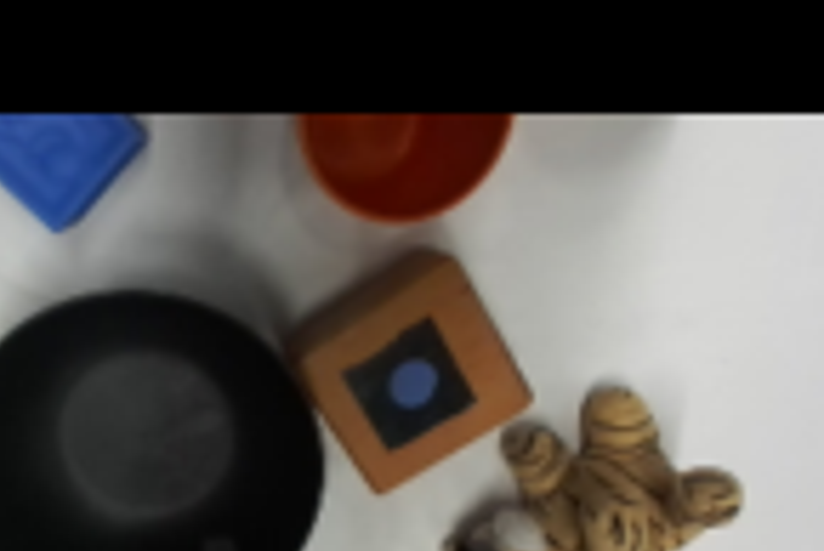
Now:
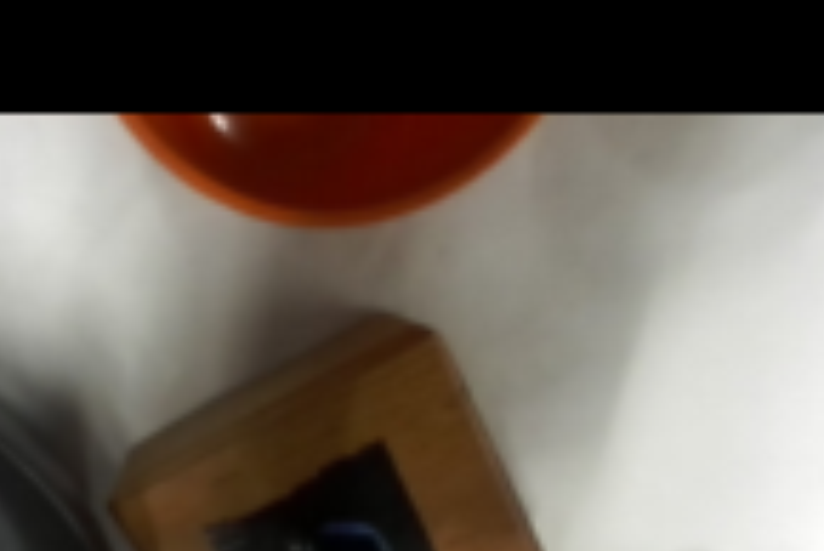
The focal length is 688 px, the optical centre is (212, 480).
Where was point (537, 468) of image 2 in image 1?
[515, 329]
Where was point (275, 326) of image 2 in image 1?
[362, 262]
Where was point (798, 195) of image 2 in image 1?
[649, 159]
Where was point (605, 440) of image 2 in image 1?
[553, 309]
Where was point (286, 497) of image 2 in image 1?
[381, 351]
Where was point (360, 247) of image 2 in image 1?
[408, 213]
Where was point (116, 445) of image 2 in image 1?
[275, 339]
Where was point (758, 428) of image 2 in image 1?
[640, 293]
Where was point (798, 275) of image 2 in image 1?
[654, 204]
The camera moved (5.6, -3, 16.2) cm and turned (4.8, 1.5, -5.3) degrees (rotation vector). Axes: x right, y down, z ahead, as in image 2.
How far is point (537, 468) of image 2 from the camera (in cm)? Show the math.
Match in image 1: (515, 329)
Lens distortion: small
With the camera's turn undone = (515, 329) rotated by (-4.8, -1.5, 5.3) degrees = (500, 417)
Disparity in y = 417 - 468 = -51 px
Pixels from centre = 417 - 480 = -63 px
Depth = (focal length * move down - pixels from centre * move ahead) / disparity = (688 * (-3) - (-63) * 16.2) / (-51) = (-2064 - (-1020.6)) / (-51) = -1043.4 / (-51) = 20.5 cm
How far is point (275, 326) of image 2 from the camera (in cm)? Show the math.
Match in image 1: (362, 262)
Lens distortion: small
With the camera's turn undone = (362, 262) rotated by (-4.8, -1.5, 5.3) degrees = (357, 338)
Disparity in x = 357 - 275 = 82 px
Pixels from centre = 357 - 212 = 145 px
Depth = (focal length * move right - pixels from centre * move ahead) / disparity = (688 * 5.6 - 145 * 16.2) / 82 = (3852.8 - 2349) / 82 = 1503.8 / 82 = 18.3 cm
